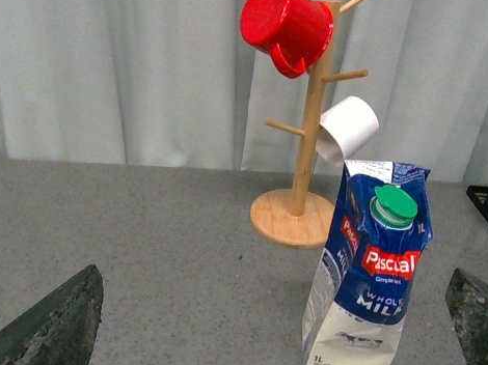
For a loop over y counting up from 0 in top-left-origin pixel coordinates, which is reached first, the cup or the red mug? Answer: The red mug.
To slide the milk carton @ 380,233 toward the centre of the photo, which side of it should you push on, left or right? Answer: Right.
